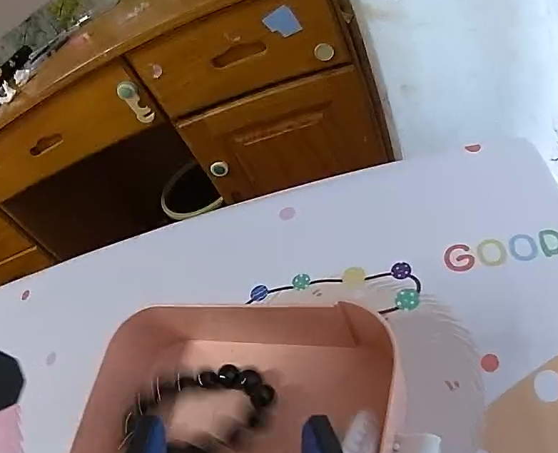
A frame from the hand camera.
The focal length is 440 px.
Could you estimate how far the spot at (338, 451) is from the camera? 9.6 cm
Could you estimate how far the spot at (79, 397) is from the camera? 29.0 cm
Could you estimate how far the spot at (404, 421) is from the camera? 20.5 cm
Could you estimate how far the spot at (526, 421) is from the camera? 18.0 cm
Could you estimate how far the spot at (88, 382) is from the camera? 29.7 cm
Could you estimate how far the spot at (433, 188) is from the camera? 30.2 cm
